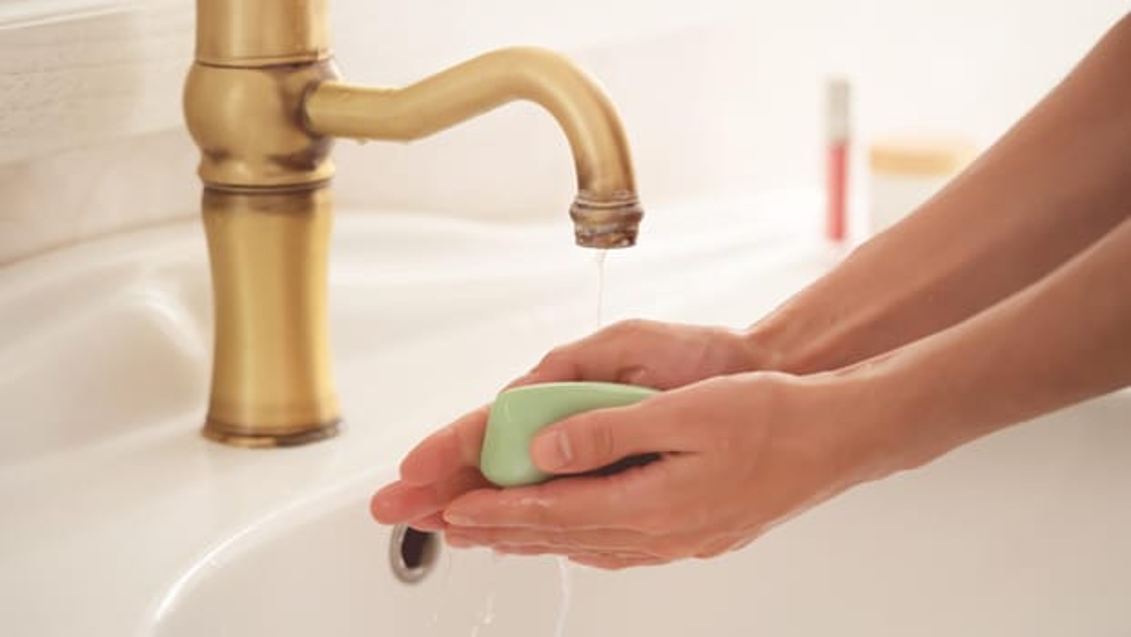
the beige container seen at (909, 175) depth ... 169 cm
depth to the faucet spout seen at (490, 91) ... 121 cm
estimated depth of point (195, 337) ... 139 cm
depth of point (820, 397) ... 109 cm
